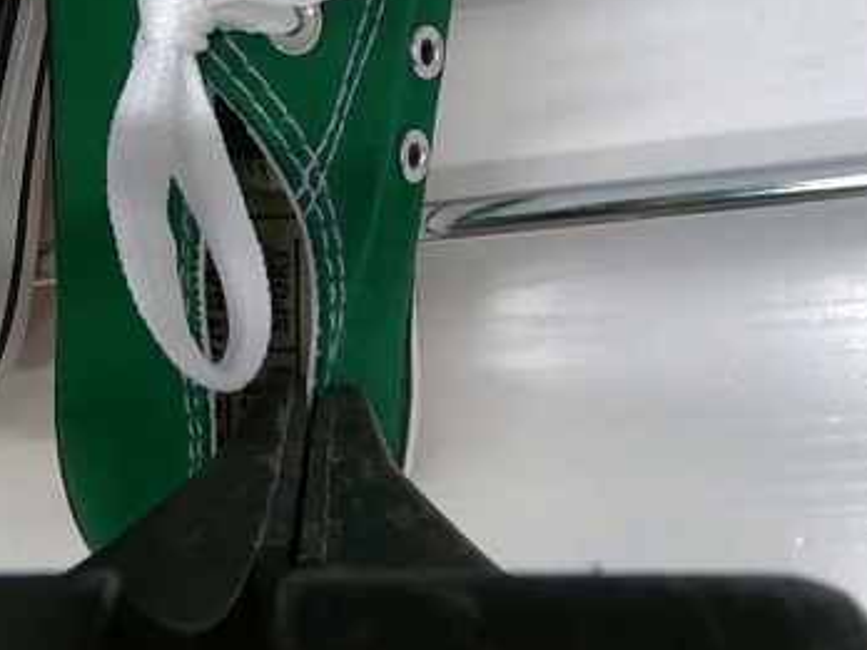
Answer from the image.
**Question:** To move the green canvas sneaker toward the frame edge it is already nearest, should the wrist yaw left or right?
**Answer:** right

**Question:** To hide the green canvas sneaker, which half of the photo should you cover, the right or left?
**Answer:** left

